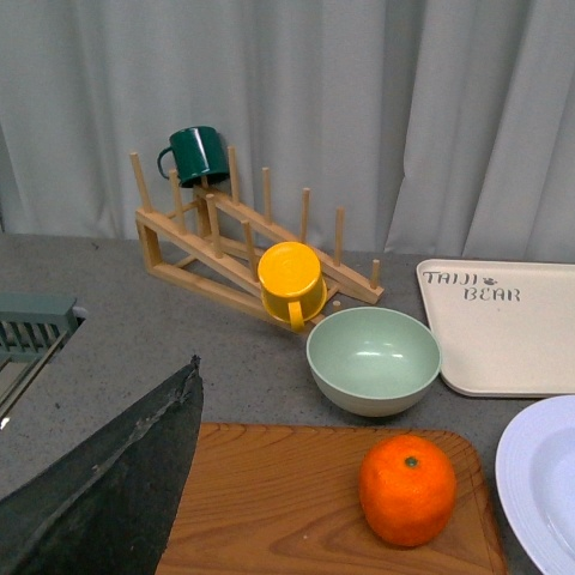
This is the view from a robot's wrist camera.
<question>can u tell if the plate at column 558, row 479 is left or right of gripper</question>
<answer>right</answer>
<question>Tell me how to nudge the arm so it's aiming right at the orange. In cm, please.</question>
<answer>right: 2.8 centimeters, down: 21.5 centimeters</answer>
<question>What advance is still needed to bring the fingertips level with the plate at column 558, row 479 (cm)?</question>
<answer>roughly 20.7 centimeters</answer>
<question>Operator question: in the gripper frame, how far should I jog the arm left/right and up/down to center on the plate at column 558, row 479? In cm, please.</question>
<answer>right: 17.4 centimeters, down: 29.0 centimeters</answer>
